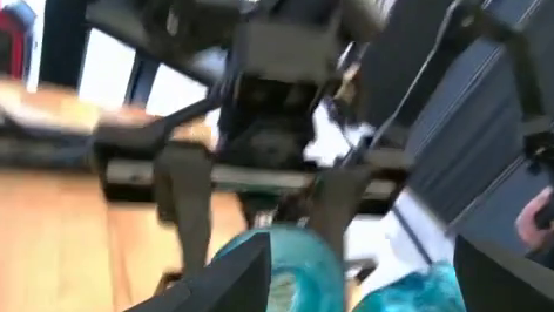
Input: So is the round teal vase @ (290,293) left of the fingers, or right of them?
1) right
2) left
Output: 2
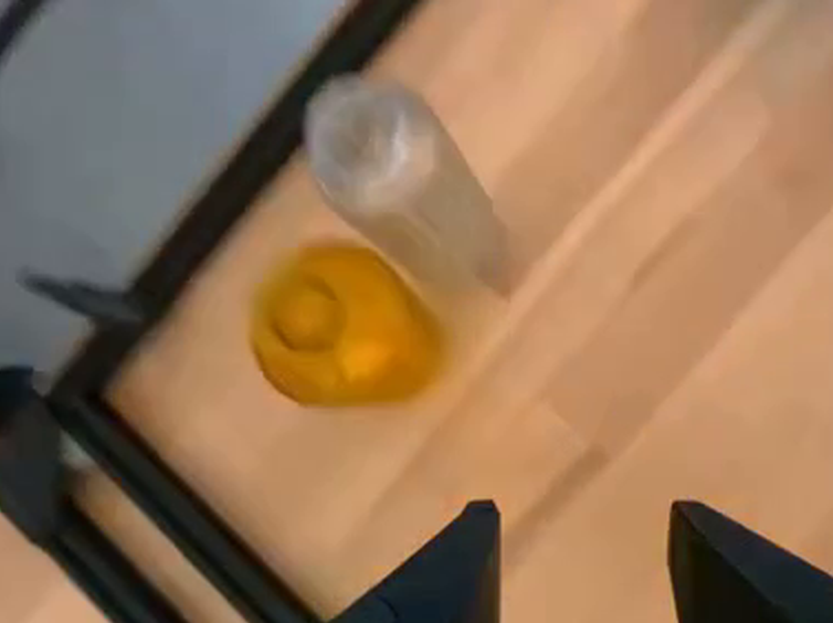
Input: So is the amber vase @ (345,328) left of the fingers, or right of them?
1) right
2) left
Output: 2
